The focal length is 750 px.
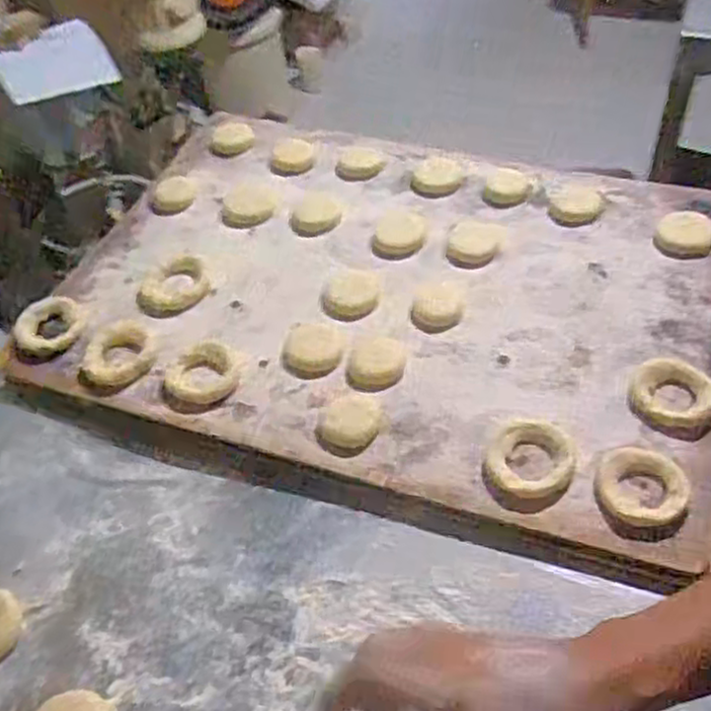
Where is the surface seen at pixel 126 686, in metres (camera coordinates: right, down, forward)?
(-0.154, 0.224, 0.505)

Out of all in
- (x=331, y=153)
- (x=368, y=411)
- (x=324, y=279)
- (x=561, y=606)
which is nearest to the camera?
(x=561, y=606)

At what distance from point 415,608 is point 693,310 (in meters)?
0.368

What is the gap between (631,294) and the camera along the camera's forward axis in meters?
0.677

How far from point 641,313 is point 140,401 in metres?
0.445

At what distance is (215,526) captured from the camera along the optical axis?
1.905ft

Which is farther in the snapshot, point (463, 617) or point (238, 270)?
point (238, 270)

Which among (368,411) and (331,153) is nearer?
(368,411)

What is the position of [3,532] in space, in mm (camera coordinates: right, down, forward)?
(-277, 141, 606)

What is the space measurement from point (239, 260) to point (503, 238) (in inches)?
10.21

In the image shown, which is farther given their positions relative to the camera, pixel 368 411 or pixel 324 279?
pixel 324 279

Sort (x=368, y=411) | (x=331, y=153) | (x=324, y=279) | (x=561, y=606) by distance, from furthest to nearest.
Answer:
1. (x=331, y=153)
2. (x=324, y=279)
3. (x=368, y=411)
4. (x=561, y=606)

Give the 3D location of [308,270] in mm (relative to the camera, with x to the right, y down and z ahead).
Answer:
(-44, -82, 741)

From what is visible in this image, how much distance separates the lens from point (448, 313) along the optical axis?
0.680 meters

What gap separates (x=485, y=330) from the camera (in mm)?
666

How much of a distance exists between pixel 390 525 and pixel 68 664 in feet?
0.798

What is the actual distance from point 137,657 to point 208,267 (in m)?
0.369

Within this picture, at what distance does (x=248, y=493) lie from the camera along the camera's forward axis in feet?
1.949

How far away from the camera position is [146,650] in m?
0.522

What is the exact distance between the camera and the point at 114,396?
0.662 metres

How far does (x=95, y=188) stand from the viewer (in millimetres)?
800

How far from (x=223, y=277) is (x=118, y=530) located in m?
0.261

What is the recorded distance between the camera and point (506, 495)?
0.553 metres
